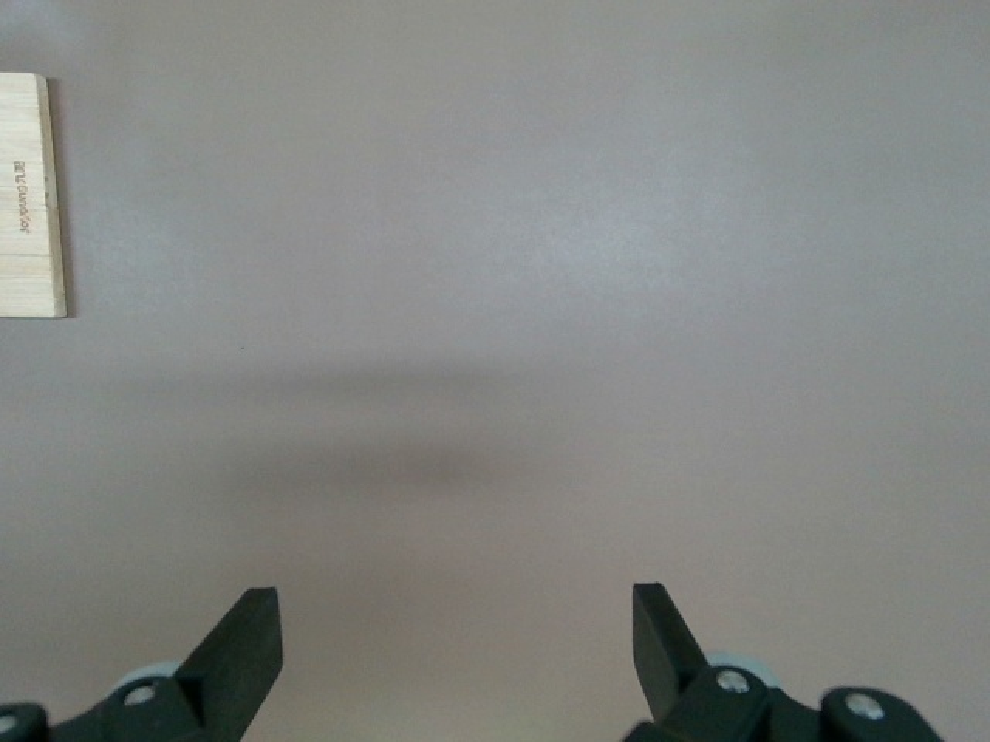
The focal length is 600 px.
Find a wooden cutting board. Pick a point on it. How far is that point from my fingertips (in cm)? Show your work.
Where the fingertips would meet: pixel (459, 591), depth ~ 16.4 cm
Wooden cutting board: pixel (33, 285), depth ~ 60.1 cm
Forward = object depth - fingertip depth = 60.1 - 16.4 = 43.7 cm
Right of the fingertips ~ -46.2 cm
Down from the fingertips ~ -14.9 cm
Total distance = sqrt(forward**2 + right**2 + down**2) = sqrt(43.7**2 + (-46.2)**2 + (-14.9)**2) = 65.3 cm
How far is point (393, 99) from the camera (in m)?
0.587
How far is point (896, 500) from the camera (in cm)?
63.0
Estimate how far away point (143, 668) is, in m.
0.681
